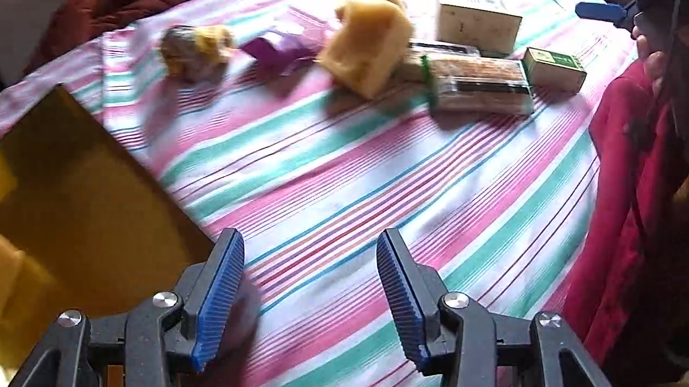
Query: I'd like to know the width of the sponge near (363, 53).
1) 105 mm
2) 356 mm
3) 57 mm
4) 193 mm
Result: 3
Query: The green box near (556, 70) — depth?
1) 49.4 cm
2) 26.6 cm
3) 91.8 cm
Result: 2
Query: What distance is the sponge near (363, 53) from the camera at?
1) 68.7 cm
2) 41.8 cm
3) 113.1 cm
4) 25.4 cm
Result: 4
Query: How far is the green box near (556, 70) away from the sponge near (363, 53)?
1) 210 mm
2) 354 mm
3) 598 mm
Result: 1
